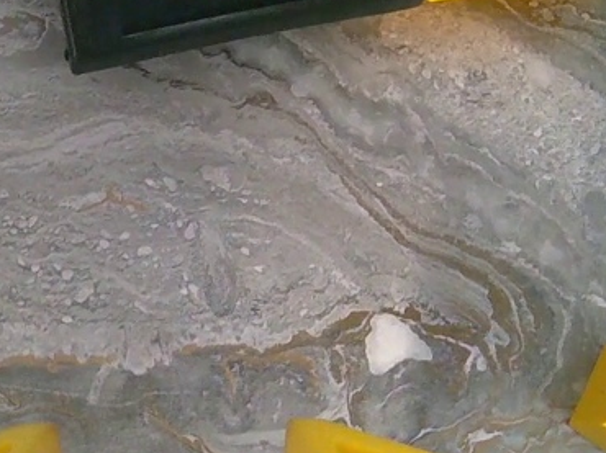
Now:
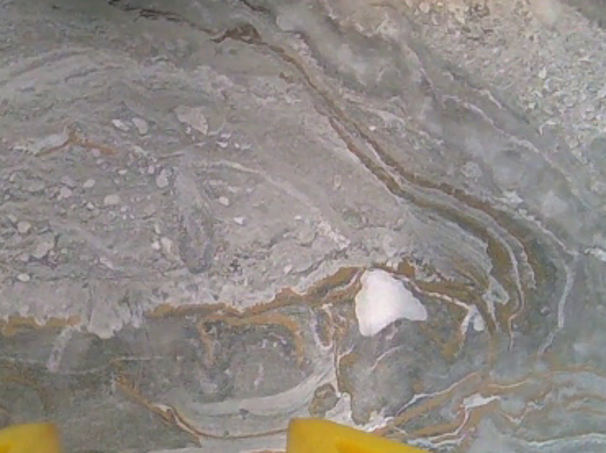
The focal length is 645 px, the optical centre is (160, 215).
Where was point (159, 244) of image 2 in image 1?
[187, 290]
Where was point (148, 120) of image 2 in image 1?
[177, 179]
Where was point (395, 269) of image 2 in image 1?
[402, 313]
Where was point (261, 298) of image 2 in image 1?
[279, 339]
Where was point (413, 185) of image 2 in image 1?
[418, 236]
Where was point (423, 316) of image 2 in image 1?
[429, 356]
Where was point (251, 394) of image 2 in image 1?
[270, 427]
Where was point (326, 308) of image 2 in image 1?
[339, 348]
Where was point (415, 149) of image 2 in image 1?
[419, 203]
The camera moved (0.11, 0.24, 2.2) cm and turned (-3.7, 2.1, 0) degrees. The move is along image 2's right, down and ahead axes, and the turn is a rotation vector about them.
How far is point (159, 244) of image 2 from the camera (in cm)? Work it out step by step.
Match in image 1: (187, 290)
Lens distortion: small
Corrected for the turn = (187, 290) rotated by (3.7, -2.1, 0) degrees = (163, 248)
Parallax in x = 163 - 159 = 4 px, too small to triangulate
Estimated depth ≈ 17.5 cm
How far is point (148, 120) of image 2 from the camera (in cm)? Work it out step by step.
Match in image 1: (177, 179)
Lens distortion: small
Corrected for the turn = (177, 179) rotated by (3.7, -2.1, 0) degrees = (153, 137)
Parallax in y = 137 - 120 = 17 px
Pixels from centre = 137 - 215 = -78 px
Depth = (focal length × move down - pixels from centre × move ahead) / parallax = (645 × 0.24 - (-78) × 2.2) / 17 = (154.8 - (-171.6)) / 17 = 326.4 / 17 = 19.2 cm
